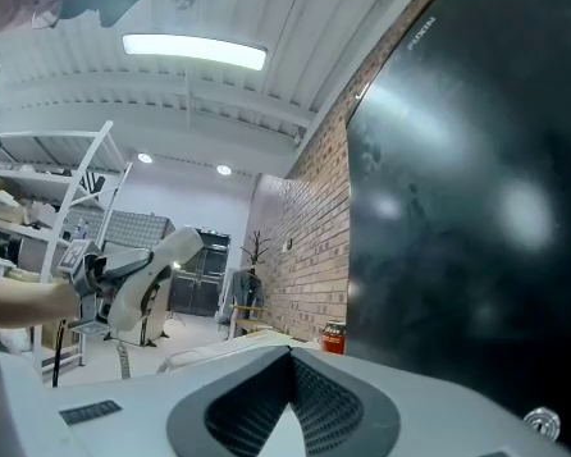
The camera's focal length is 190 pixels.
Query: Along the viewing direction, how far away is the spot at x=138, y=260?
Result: 24.6 centimeters.
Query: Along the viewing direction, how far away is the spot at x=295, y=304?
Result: 133.9 centimeters.
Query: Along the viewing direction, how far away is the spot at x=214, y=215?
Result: 538.1 centimeters.
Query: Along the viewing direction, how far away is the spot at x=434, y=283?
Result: 11.2 centimeters.
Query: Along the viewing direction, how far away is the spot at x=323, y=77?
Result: 166.4 centimeters.
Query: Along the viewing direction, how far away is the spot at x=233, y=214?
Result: 554.0 centimeters.
